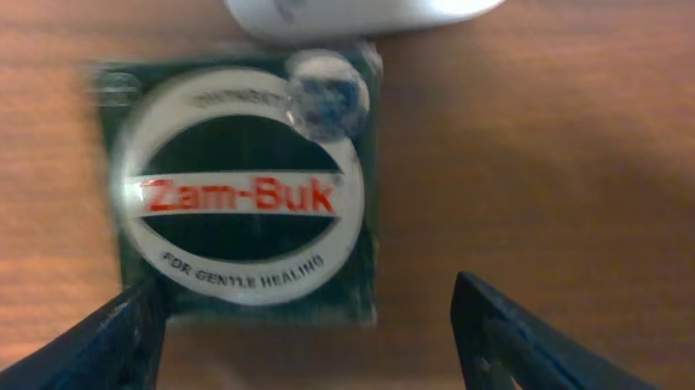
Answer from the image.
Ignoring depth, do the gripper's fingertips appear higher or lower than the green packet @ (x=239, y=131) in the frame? In the frame, the gripper's fingertips appear lower than the green packet @ (x=239, y=131).
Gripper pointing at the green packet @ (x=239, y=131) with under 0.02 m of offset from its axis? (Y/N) N
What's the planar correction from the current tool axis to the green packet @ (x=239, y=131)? Move the gripper 0.6 in to the left and 1.7 in up.
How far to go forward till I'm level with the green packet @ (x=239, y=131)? Roughly 0.5 in ahead of the tips.
